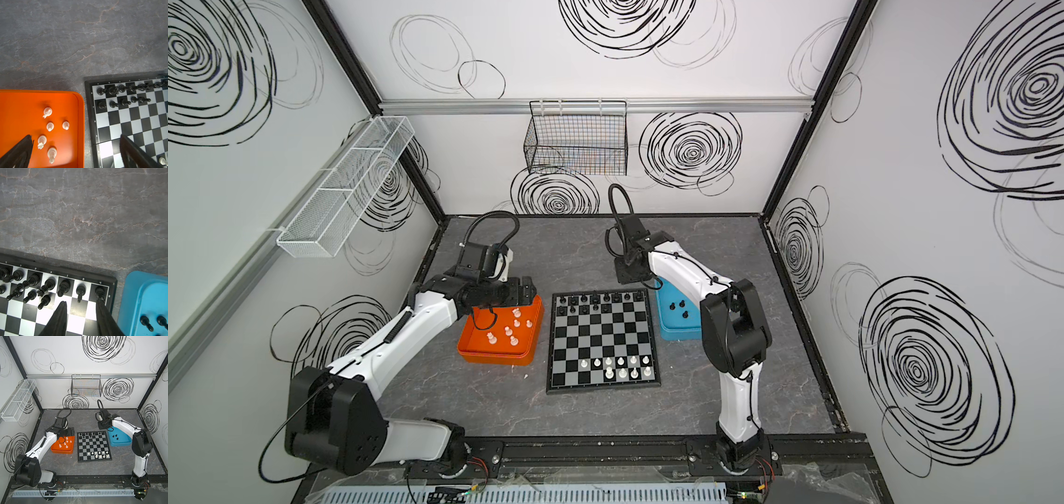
Estimate the left/right move needed to align the gripper with the orange tray near <8, 116>. Use centimeters.
left by 14.1
